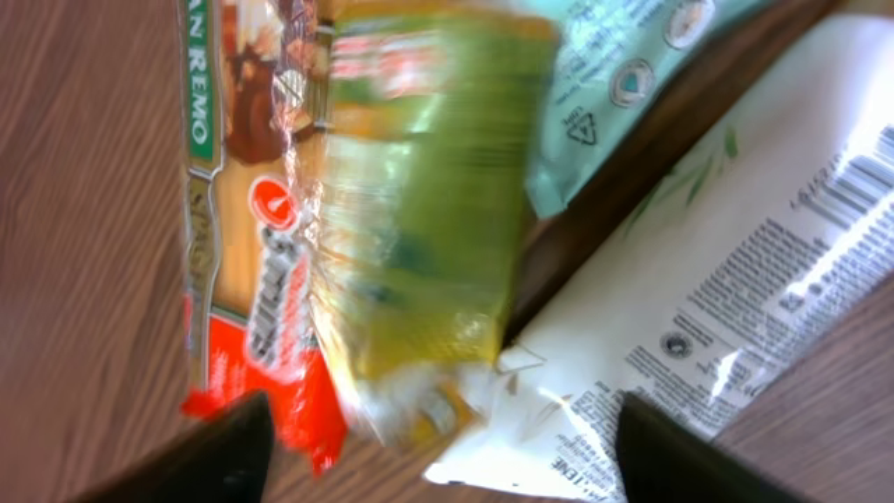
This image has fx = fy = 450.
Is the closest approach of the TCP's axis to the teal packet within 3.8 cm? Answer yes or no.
No.
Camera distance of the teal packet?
13.3 cm.
